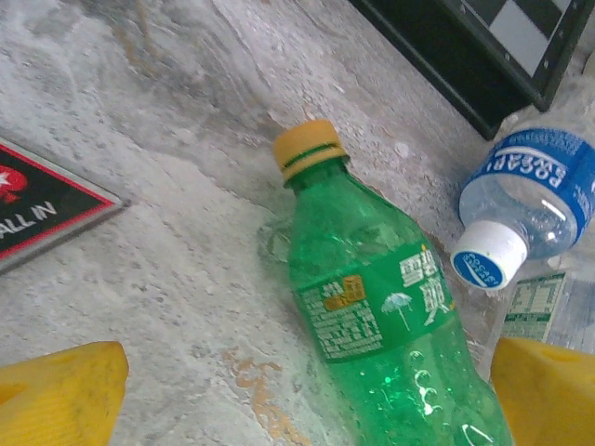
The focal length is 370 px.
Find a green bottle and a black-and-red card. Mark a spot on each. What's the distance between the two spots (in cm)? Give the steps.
Green bottle: pixel (372, 307), depth ≈ 12.7 cm
Black-and-red card: pixel (37, 200), depth ≈ 13.8 cm
Gap in the image plane ≈ 13.2 cm
Depth gap = 13.8 - 12.7 = 1.1 cm
Total distance = sqrt(gap in the image plane^2 + depth gap^2) = sqrt(13.2^2 + 1.1^2) = 13.2 cm
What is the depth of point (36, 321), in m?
0.14
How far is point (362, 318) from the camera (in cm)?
12.8
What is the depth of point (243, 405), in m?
0.16
